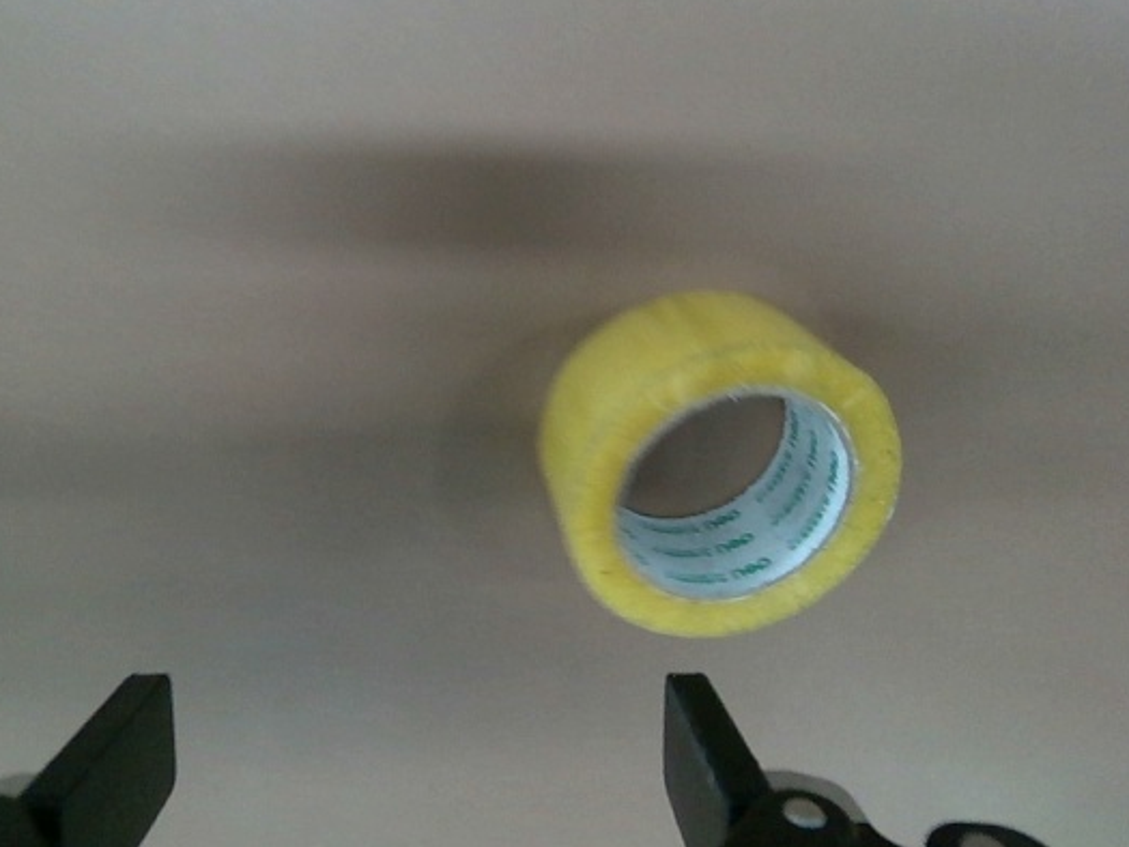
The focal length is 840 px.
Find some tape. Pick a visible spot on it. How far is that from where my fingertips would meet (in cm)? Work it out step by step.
Where the fingertips would meet: at (421, 692), depth ≈ 16.4 cm
Tape: at (736, 566), depth ≈ 29.1 cm
Ahead = object depth - fingertip depth = 29.1 - 16.4 = 12.7 cm
Right of the fingertips ≈ 10.3 cm
Down from the fingertips ≈ 0.4 cm
Straight-line distance = √(ahead² + right² + down²) = √(12.7² + 10.3² + 0.4²) = 16.4 cm
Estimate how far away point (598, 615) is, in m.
0.335
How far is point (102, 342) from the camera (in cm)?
26.7
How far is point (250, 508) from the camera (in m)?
0.297
